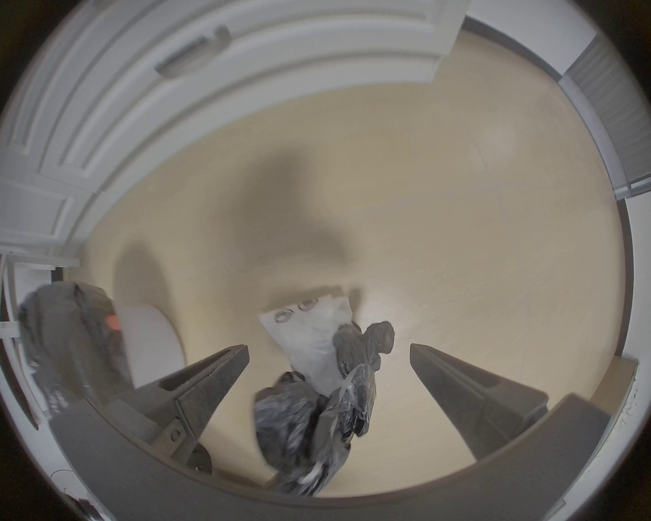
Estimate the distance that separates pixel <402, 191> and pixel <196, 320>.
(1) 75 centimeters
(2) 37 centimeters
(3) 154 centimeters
2
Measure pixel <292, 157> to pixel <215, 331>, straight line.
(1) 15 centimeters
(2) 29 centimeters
2
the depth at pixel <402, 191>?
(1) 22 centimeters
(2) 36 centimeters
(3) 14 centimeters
1
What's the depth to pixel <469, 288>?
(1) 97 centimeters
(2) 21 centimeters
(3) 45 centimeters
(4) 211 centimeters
2
